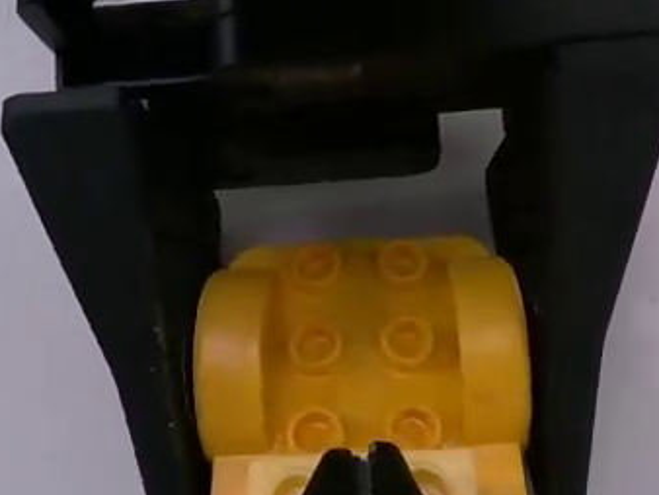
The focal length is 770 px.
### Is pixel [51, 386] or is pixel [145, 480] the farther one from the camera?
Pixel [51, 386].

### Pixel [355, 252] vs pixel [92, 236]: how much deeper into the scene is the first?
~24mm.

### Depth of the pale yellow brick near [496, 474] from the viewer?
~118mm.

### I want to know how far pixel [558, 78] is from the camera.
~106mm.

